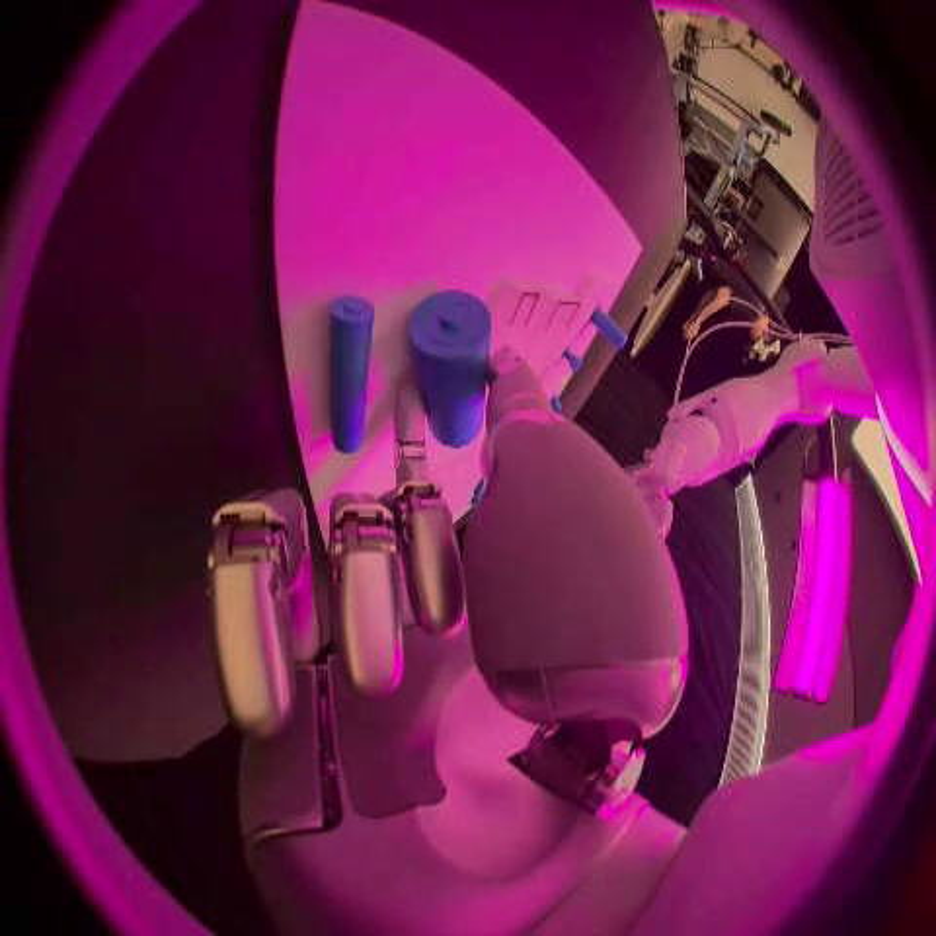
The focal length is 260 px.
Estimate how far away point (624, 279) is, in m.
0.280
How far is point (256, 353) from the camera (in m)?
0.071
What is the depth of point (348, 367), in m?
0.080
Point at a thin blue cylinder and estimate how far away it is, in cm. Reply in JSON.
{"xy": [351, 369], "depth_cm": 8.1}
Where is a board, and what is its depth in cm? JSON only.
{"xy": [390, 176], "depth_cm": 6.2}
